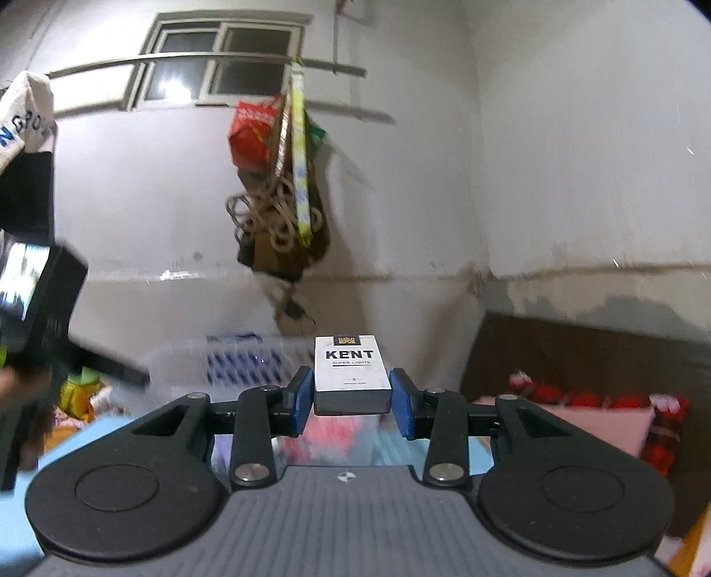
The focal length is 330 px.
### What's the depth of the surface at 521,341 in this frame?
A) 585 mm
B) 1099 mm
B

### How far apart are the surface at 535,546 and the surface at 585,325 in real space, point to point?
A) 335 mm
B) 600 mm
C) 1077 mm
C

### Looking at this photo, what's the depth of the surface at 585,325?
A) 416 mm
B) 849 mm
B

### What's the camera depth reading for the surface at 535,546?
A) 33 mm
B) 21 mm
A

### For this image, is the surface at 446,297 less than 560 mm away from the camera?
A) Yes
B) No
B

### i need the depth for the surface at 554,202
A) 1901 mm
B) 1008 mm
B

